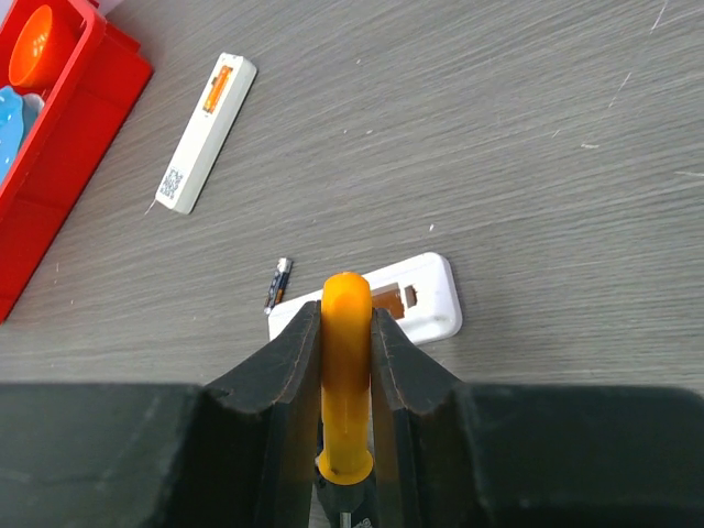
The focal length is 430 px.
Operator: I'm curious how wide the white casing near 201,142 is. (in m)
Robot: 0.038
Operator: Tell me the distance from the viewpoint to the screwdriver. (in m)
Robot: 0.140
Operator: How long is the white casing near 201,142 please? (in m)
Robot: 0.148
